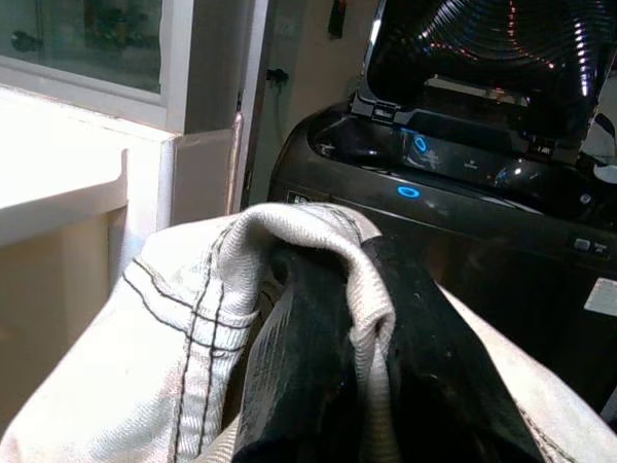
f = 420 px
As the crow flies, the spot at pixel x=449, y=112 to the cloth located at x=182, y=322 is 32.5 inches.
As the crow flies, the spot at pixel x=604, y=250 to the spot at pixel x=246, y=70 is 19.0 inches.
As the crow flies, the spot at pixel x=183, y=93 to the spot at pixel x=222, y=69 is 3.2 inches.
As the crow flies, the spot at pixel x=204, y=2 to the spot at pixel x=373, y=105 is 19.9 inches.
